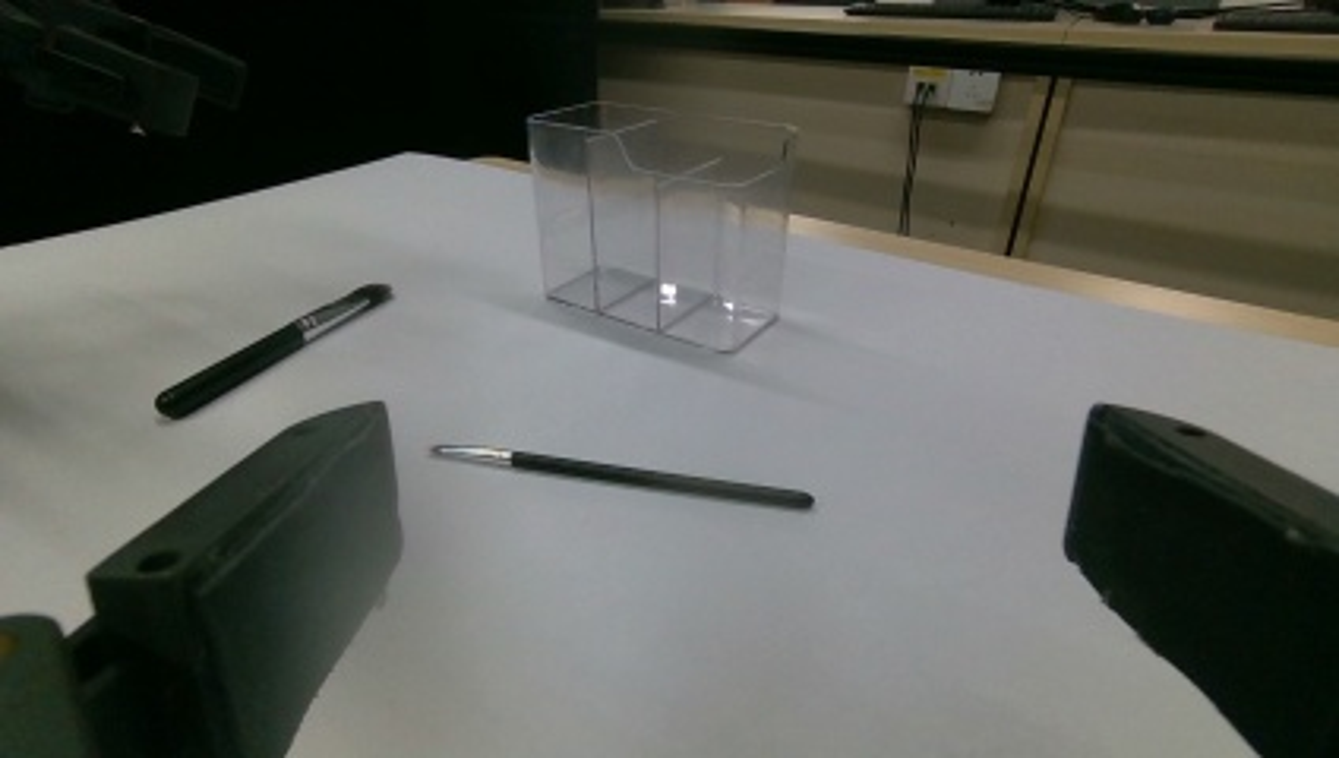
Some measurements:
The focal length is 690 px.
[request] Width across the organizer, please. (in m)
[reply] roughly 0.130 meters
